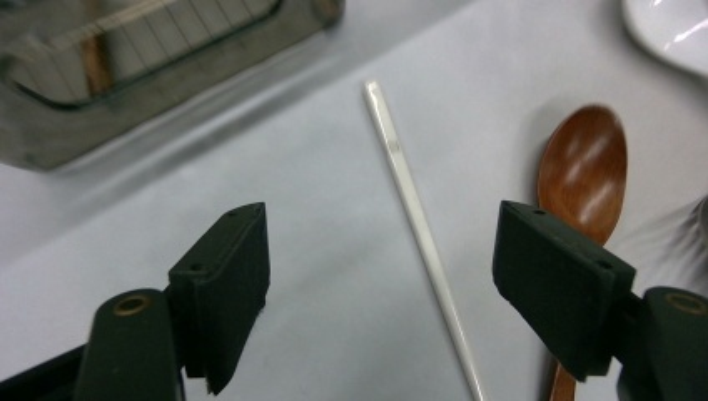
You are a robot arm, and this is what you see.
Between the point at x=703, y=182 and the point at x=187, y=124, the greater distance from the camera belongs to the point at x=703, y=182.
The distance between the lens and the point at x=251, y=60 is 6 inches.
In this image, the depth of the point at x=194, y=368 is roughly 3 inches.
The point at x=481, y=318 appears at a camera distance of 6 inches.
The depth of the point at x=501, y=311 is 6 inches.
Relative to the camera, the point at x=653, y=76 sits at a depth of 7 inches.
